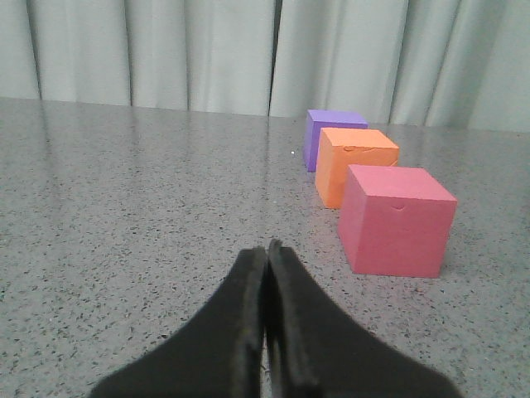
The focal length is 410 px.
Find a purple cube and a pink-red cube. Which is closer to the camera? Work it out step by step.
Purple cube: at (319, 118), depth: about 45.8 cm
Pink-red cube: at (398, 211), depth: about 26.7 cm
Comparison: 26.7 < 45.8
Answer: pink-red cube
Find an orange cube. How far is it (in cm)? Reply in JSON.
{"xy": [343, 147], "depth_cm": 35.8}
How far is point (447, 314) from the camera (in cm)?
25.4
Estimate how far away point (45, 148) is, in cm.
47.9
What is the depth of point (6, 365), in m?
0.196
